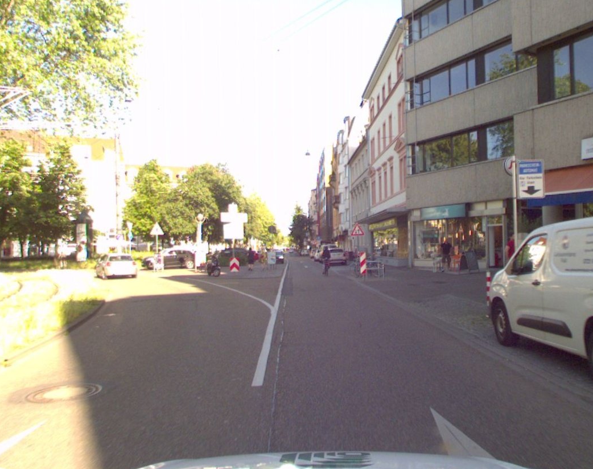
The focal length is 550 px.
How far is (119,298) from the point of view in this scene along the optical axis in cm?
1808

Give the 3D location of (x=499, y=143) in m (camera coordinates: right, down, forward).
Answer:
(10.84, -4.78, 29.01)

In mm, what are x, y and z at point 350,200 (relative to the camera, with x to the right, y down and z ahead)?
(6846, -4178, 67828)

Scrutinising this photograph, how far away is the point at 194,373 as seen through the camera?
6775mm

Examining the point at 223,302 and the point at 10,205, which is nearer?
the point at 223,302

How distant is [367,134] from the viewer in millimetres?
60314

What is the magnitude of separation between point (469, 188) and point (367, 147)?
83.1ft

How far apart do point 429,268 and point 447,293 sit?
45.4 ft

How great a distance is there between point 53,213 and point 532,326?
53.1 meters

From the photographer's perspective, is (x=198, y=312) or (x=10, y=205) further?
(x=10, y=205)

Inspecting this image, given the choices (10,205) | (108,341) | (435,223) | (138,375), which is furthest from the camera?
(10,205)

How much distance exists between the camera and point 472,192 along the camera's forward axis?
2870cm

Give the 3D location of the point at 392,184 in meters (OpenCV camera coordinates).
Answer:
(7.28, -3.70, 41.17)

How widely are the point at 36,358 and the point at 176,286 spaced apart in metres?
14.5

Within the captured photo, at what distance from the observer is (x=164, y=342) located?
905 cm

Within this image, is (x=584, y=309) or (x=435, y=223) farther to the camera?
(x=435, y=223)

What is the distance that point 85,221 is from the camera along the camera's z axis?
51.9 metres

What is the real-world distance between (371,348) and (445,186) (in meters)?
24.1

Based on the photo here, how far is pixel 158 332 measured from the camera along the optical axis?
10298 millimetres

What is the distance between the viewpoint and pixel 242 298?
16.6 m

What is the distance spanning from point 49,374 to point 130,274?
939 inches

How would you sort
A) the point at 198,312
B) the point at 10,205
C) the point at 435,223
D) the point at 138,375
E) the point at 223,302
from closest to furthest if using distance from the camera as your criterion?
the point at 138,375
the point at 198,312
the point at 223,302
the point at 435,223
the point at 10,205

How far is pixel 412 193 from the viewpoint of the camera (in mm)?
33095
